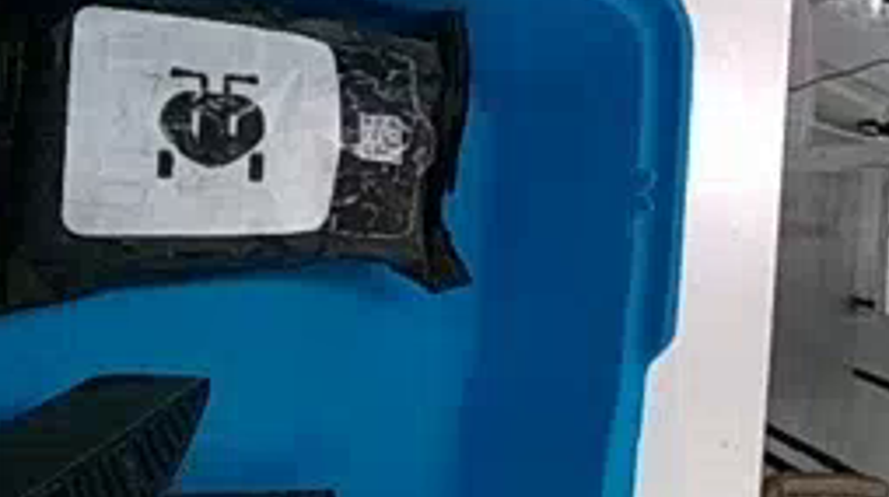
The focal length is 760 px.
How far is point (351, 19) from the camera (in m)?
0.251
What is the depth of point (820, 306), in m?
1.875
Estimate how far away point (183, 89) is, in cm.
19.2
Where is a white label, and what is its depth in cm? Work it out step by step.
Location: (204, 99)
Edges: (66, 120), (342, 137)
Size in pixels = sqrt((342 - 66)^2 + (137 - 120)^2) = 277 px
True size ≈ 7.0 cm
Distance = focal length * true size / size in pixels = 760 * 7.0 / 277 = 19.2 cm
